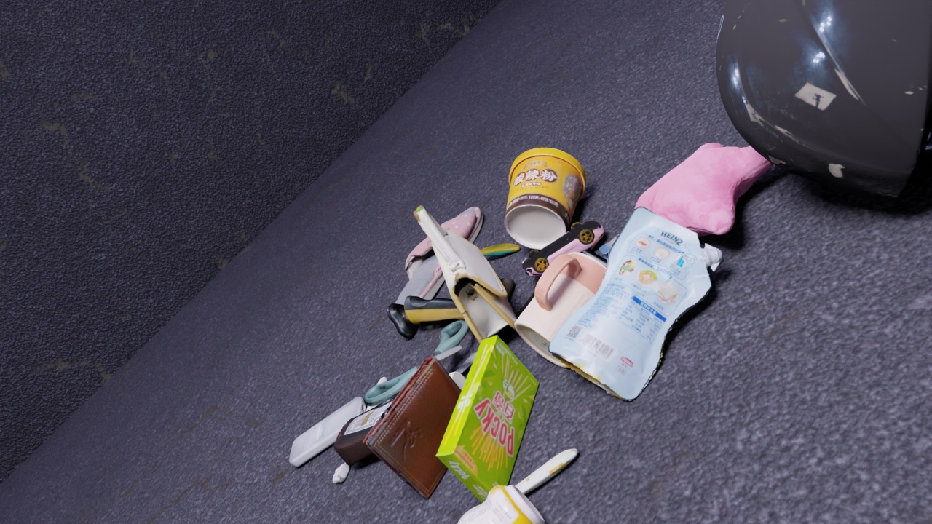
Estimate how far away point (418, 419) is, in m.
0.732
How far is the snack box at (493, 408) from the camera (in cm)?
69.7
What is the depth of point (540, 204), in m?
0.943
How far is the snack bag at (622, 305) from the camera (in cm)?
68.5
